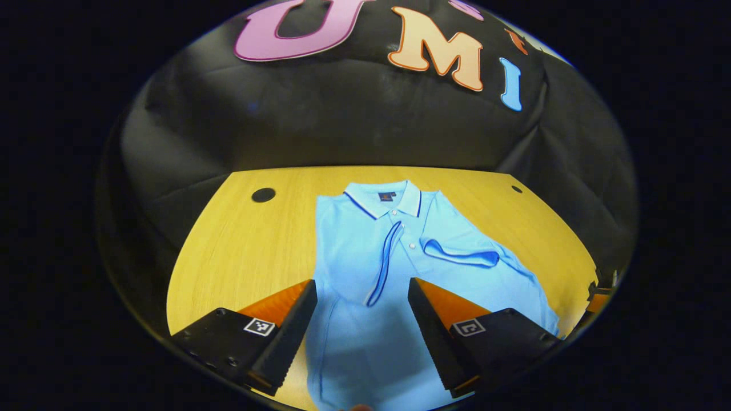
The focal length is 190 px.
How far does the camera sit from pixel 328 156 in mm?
435

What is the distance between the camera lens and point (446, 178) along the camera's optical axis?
0.457 metres

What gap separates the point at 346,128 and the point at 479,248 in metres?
0.397

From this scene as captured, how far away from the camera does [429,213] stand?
31.9cm

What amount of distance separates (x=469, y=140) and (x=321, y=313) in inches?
23.73

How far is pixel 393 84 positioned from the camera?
12.91 inches

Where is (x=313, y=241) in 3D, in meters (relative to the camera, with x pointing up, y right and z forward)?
(-0.049, -0.073, 0.242)

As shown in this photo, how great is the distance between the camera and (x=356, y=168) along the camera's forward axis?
0.440m

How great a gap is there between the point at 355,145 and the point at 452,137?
0.932ft

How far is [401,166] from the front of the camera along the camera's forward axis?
48.4cm

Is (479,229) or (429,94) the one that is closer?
(479,229)

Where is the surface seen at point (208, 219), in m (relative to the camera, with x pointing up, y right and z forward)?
(-0.018, -0.279, 0.234)

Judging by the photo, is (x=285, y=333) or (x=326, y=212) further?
(x=326, y=212)

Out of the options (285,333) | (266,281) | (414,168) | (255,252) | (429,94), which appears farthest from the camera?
(414,168)

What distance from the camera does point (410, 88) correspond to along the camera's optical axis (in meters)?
0.338

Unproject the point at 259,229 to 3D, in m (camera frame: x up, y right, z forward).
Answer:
(-0.032, -0.161, 0.242)

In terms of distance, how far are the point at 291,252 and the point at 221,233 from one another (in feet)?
0.430

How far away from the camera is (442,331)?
2.78 inches

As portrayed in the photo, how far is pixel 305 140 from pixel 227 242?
31.2cm

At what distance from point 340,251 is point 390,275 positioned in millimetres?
74

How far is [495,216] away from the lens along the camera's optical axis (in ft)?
1.137

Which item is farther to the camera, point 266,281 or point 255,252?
point 255,252

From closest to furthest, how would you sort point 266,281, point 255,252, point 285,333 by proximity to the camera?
point 285,333
point 266,281
point 255,252
